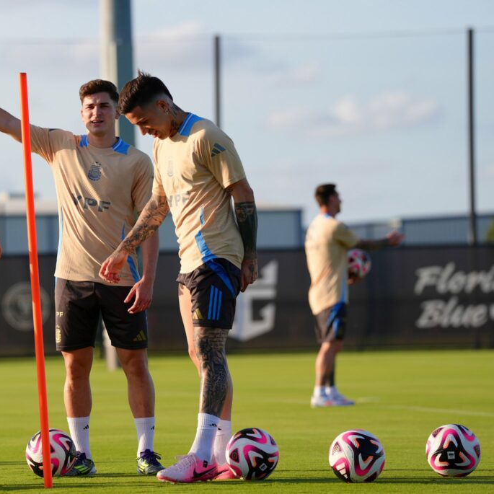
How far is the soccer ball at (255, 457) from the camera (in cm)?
1282.0
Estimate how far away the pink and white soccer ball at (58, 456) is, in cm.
1355.5
